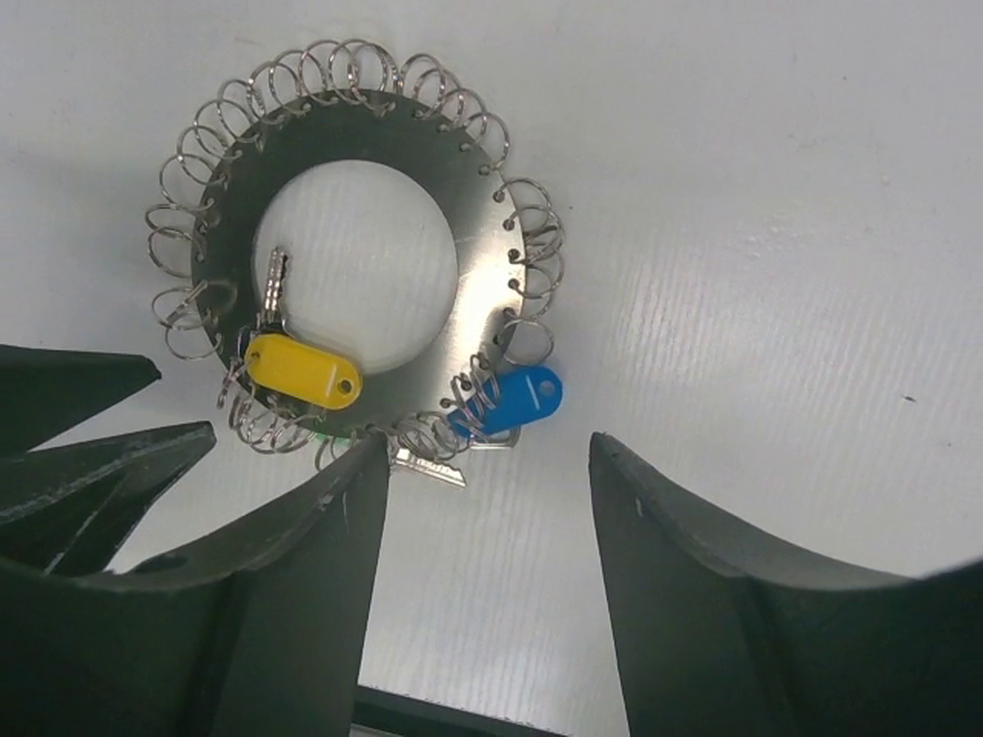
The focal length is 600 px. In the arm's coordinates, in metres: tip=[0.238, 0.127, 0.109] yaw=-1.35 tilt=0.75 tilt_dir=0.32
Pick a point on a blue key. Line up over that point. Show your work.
Blue key: pixel (515, 399)
Where the gripper would land: (515, 382)
Offset right in the picture ≈ 0.000 m
Offset up in the picture ≈ -0.007 m
Picture right, in the arm's axes = (cos(yaw), sin(yaw)) = (cos(-1.35), sin(-1.35)) = (0.219, -0.976)
Picture up, in the arm's axes = (-sin(yaw), cos(yaw)) = (0.976, 0.219)
Move = offset right × picture right + offset up × picture up = 0.000 × (0.219, -0.976) + (-0.007) × (0.976, 0.219) = (-0.007, -0.002) m
New position = tip + move = (0.238, 0.127) + (-0.007, -0.002) = (0.231, 0.125) m
Distance to move = √((-0.007)² + (-0.002)²) = 0.007 m
Lined up before the move (within 0.02 m)? 0.007 < 0.02, so yes
